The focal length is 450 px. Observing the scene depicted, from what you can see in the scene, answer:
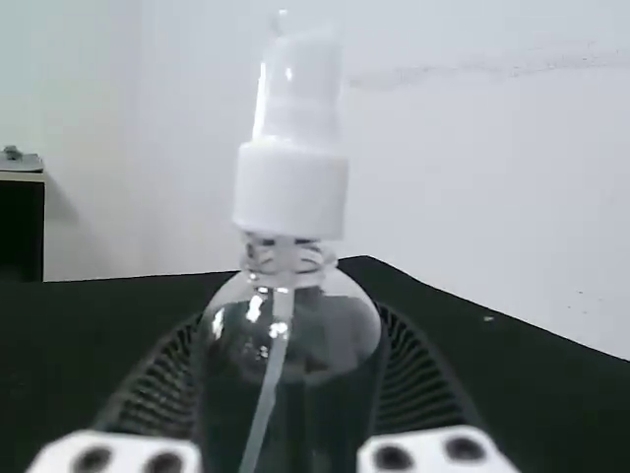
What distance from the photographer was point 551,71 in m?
0.37

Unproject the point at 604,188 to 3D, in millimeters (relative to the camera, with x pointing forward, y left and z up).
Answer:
(339, -223, 33)

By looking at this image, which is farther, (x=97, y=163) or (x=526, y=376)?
(x=97, y=163)

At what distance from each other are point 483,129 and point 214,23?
698 mm

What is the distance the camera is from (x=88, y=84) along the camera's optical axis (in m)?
1.52

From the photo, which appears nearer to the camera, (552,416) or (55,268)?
(552,416)

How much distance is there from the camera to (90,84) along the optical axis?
4.974 ft

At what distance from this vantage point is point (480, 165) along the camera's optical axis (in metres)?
0.42

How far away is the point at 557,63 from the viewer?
368mm

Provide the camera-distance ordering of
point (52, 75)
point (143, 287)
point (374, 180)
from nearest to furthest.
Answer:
point (143, 287), point (374, 180), point (52, 75)

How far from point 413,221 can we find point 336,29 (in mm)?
292

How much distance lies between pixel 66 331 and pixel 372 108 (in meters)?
0.41

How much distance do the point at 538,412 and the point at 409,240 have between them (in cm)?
27.4

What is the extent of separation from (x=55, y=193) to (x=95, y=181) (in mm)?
185

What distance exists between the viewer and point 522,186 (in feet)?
1.28

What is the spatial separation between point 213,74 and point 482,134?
0.67 m

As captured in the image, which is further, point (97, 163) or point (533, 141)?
point (97, 163)

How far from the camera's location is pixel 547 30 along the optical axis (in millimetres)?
374

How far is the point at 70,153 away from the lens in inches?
62.28

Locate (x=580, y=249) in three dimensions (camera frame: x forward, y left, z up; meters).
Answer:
(0.352, -0.213, -0.014)

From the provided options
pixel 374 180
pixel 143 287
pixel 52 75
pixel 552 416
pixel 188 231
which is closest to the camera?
pixel 552 416

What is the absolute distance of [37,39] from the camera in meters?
1.54

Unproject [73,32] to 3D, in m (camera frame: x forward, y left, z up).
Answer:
(1.494, 0.786, 0.666)
